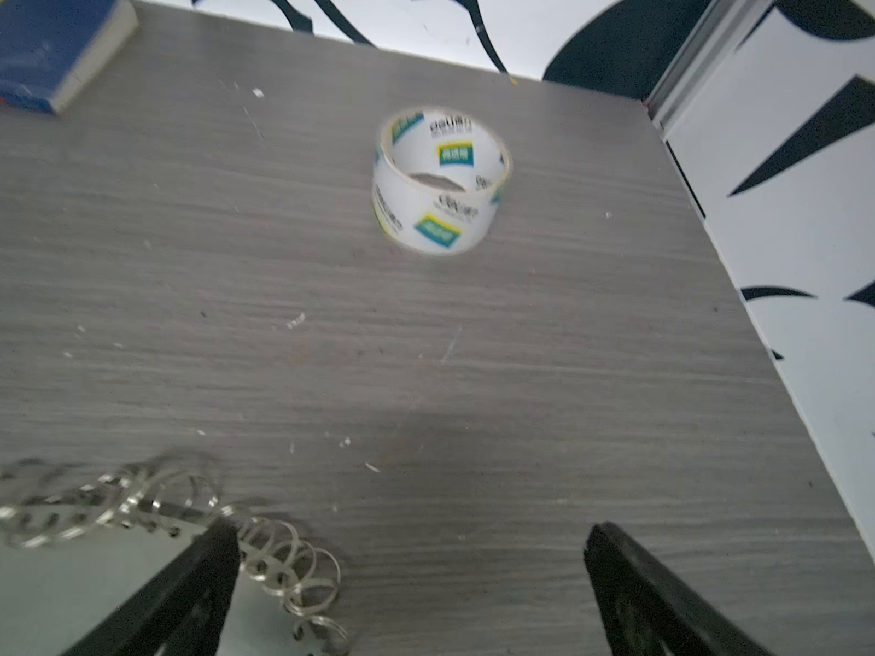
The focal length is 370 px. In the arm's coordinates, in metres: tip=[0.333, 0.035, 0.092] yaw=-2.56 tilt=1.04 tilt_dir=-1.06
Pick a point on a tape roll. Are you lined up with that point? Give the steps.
Tape roll: at (441, 160)
Going straight down, the gripper lands at: (389, 559)
Offset right in the picture: about 0.031 m
Offset up in the picture: about 0.247 m
Picture right, in the arm's axes = (cos(yaw), sin(yaw)) = (cos(-2.56), sin(-2.56)) = (-0.836, -0.549)
Picture up, in the arm's axes = (-sin(yaw), cos(yaw)) = (0.549, -0.836)
Move = offset right * picture right + offset up * picture up = 0.031 * (-0.836, -0.549) + 0.247 * (0.549, -0.836) = (0.110, -0.224) m
Goal = tip + move = (0.333, 0.035) + (0.110, -0.224) = (0.443, -0.189) m
Distance to move = sqrt(0.110^2 + (-0.224)^2) = 0.250 m
Lined up (within 0.02 m)? 0.250 >= 0.02, so no
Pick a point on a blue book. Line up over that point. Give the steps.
Blue book: at (18, 53)
Going straight down, the gripper lands at: (389, 559)
Offset right in the picture: about -0.274 m
Offset up in the picture: about 0.291 m
Picture right, in the arm's axes = (cos(yaw), sin(yaw)) = (cos(-2.56), sin(-2.56)) = (-0.836, -0.549)
Picture up, in the arm's axes = (-sin(yaw), cos(yaw)) = (0.549, -0.836)
Move = offset right * picture right + offset up * picture up = -0.274 * (-0.836, -0.549) + 0.291 * (0.549, -0.836) = (0.389, -0.093) m
Goal = tip + move = (0.333, 0.035) + (0.389, -0.093) = (0.722, -0.058) m
Distance to move = sqrt(0.389^2 + (-0.093)^2) = 0.400 m
Already lined up (within 0.02 m)? 0.400 >= 0.02, so no
